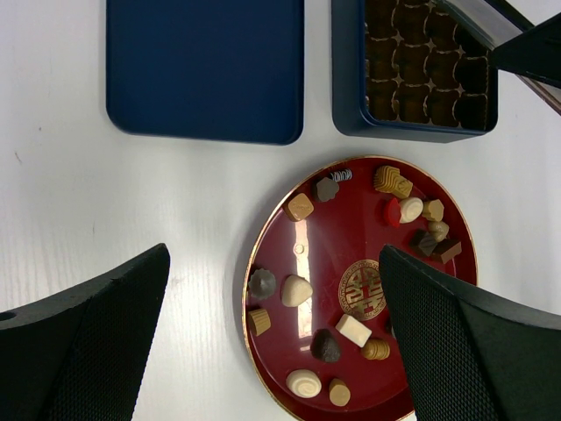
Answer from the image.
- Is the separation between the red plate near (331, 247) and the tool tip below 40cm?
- yes
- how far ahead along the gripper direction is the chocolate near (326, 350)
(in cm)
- 3.7cm
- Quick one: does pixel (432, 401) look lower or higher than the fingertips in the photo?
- lower
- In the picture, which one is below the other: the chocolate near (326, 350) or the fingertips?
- the chocolate near (326, 350)
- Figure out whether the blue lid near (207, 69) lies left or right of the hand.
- left
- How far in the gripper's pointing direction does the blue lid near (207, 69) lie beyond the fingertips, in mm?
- 240mm
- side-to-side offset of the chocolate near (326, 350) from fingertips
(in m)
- 0.051m to the right
